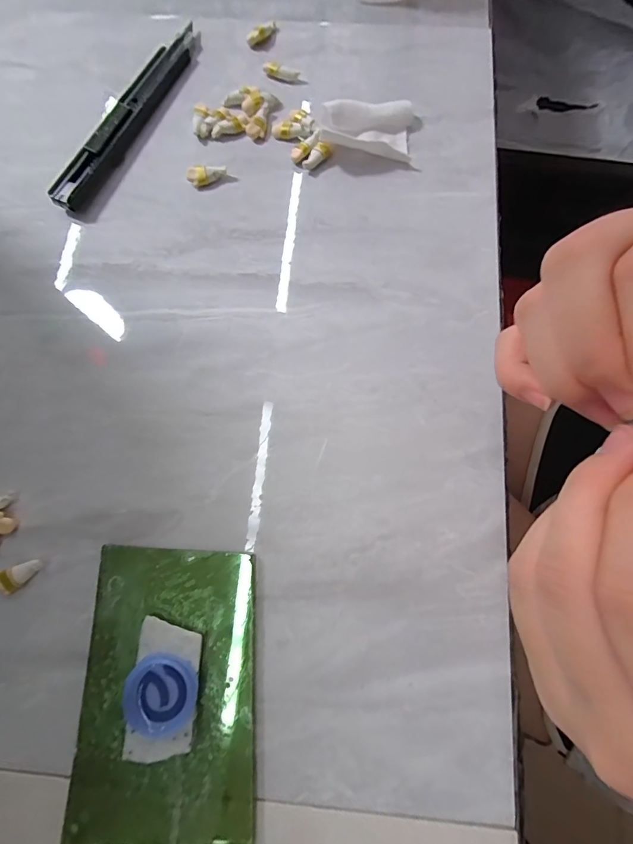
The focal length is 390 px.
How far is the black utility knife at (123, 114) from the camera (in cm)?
21.5
